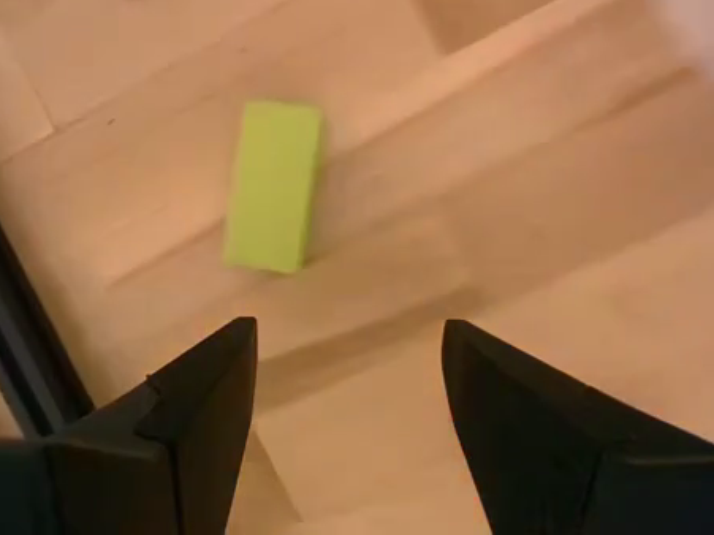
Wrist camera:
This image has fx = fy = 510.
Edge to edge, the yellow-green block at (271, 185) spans 3.1 centimetres.
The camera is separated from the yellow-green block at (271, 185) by 18.8 centimetres.
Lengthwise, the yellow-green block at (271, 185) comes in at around 6.3 centimetres.
